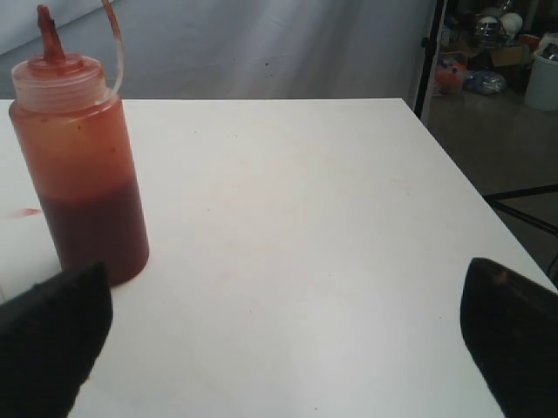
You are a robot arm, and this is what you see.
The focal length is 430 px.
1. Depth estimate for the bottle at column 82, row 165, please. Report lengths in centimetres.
Estimated at 28.5 cm.
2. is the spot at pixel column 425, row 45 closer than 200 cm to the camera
yes
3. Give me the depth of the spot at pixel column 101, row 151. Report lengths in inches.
It's roughly 11.4 in from the lens.
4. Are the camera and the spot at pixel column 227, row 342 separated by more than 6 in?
yes
